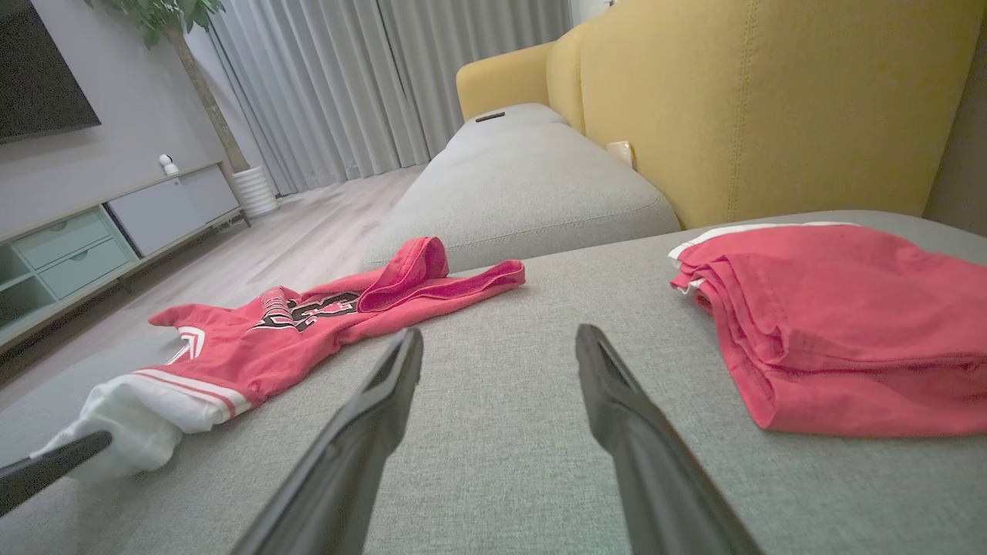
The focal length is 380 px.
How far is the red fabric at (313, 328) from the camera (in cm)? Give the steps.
True span ≈ 28.5 cm
Edge pixels: (161, 371), (523, 269)
Span in the image = sqrt((523 - 161)^2 + (371 - 269)^2) = 376 px
Distance from the camera = focal length * true span / span in the image = 380 * 28.5 / 376 = 28.8 cm
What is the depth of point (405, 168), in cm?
363.6
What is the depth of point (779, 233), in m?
0.250
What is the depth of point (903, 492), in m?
0.145
